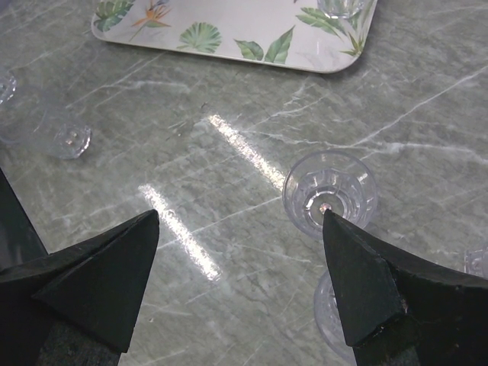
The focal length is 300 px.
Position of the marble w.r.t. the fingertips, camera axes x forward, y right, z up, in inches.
10.6, -2.5, 3.2
